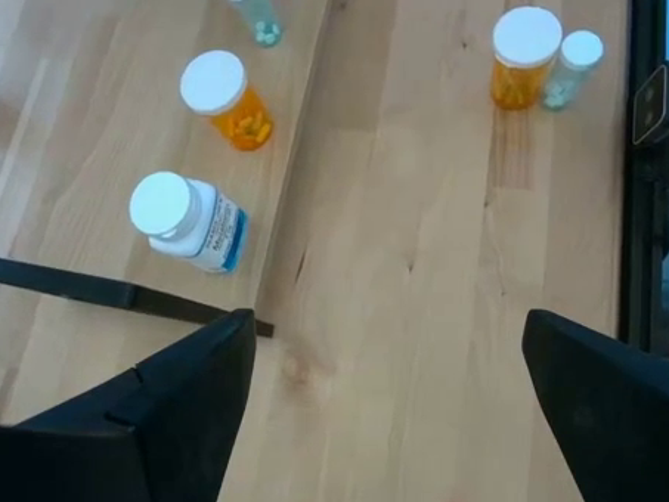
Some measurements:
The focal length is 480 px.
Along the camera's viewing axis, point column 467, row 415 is 13.1 inches out.
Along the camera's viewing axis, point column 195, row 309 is 10.2 inches out.
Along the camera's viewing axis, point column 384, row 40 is 16.8 inches out.
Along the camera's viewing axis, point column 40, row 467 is 1.8 inches out.
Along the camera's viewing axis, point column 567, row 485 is 12.1 inches out.
